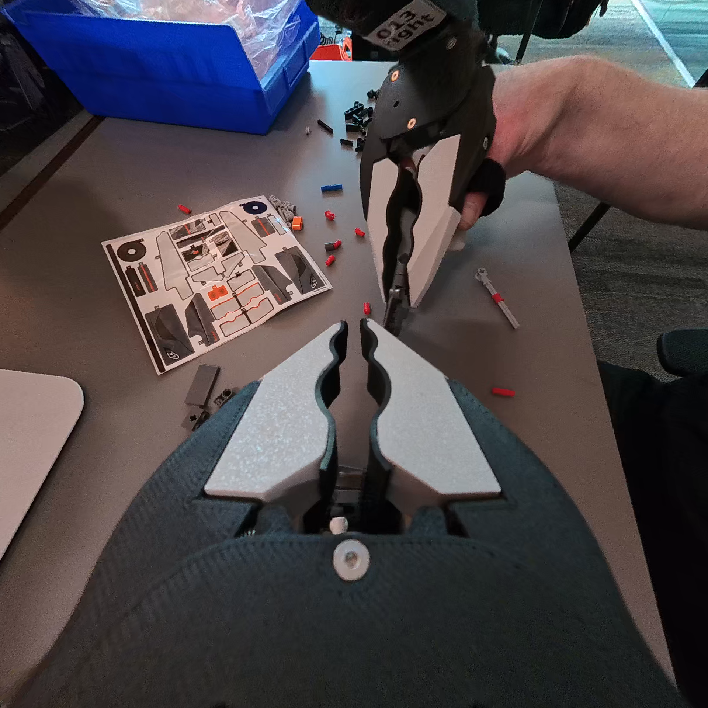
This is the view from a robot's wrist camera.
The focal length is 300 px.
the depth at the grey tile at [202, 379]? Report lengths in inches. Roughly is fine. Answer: It's about 9 inches away.
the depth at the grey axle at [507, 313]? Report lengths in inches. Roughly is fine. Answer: It's about 10 inches away.
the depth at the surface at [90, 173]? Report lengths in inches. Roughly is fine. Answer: It's about 14 inches away.
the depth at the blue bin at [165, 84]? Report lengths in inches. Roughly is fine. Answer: It's about 14 inches away.
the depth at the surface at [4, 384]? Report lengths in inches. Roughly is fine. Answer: It's about 9 inches away.
